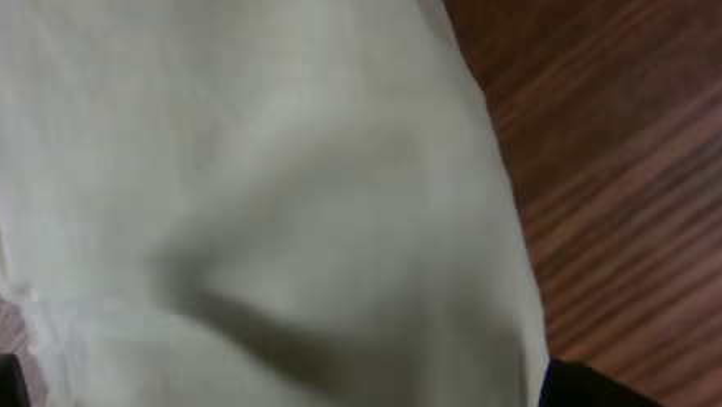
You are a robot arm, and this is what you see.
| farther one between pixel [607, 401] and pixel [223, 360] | pixel [223, 360] |
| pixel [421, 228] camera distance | 148 millimeters |
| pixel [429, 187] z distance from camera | 146 millimeters |
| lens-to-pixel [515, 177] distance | 150 millimeters |
